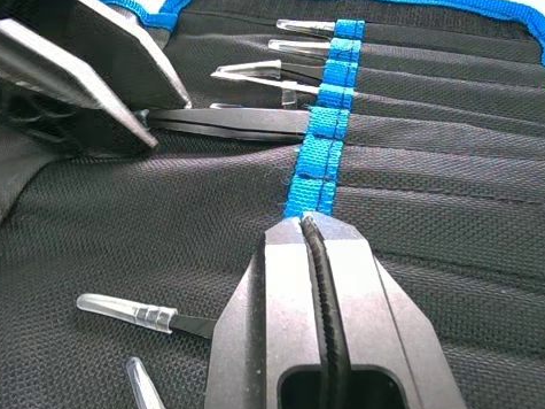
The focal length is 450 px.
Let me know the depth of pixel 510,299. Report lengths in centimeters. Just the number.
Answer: 10.3
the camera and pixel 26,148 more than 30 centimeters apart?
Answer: No.
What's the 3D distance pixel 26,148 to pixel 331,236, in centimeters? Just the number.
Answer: 11.3
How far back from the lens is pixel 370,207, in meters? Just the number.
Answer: 0.119
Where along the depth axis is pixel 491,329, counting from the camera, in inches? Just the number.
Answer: 3.9
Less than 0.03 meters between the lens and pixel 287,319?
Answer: No.
